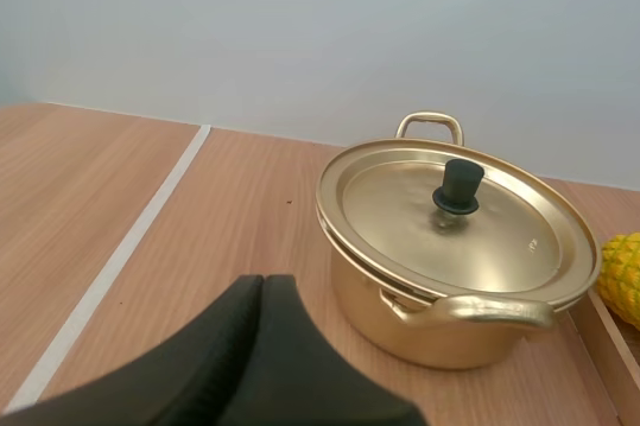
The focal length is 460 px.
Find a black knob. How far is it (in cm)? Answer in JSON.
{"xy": [456, 196], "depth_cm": 27.3}
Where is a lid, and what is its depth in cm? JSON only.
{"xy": [485, 227], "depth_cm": 26.9}
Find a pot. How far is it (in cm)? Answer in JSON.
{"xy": [461, 255], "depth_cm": 24.7}
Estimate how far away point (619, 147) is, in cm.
46.5
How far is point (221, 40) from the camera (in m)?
0.447
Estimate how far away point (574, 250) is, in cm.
26.2
